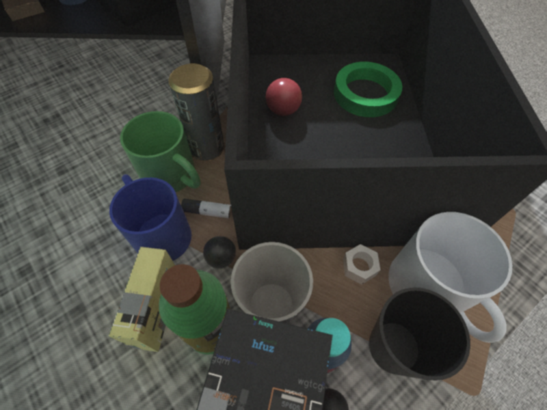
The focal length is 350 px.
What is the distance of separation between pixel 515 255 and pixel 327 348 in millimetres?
365

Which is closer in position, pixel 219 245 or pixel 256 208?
pixel 256 208

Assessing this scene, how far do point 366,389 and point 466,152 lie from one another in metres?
0.307

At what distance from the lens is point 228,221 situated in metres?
0.465

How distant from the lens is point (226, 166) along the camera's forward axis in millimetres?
300

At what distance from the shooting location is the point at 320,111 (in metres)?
0.570

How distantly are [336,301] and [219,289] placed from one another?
169 mm

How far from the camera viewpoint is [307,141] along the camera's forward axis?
536 mm

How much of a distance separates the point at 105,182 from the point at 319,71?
404mm

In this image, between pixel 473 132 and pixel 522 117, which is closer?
pixel 522 117

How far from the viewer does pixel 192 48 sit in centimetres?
42.6

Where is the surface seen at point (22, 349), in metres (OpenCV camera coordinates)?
(-0.275, 0.159, 0.380)

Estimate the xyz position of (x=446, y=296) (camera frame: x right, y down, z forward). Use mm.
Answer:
(166, 88, 333)

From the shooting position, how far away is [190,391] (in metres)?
0.361

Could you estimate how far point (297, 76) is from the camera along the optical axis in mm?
613

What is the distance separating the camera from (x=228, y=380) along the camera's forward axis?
0.651 ft
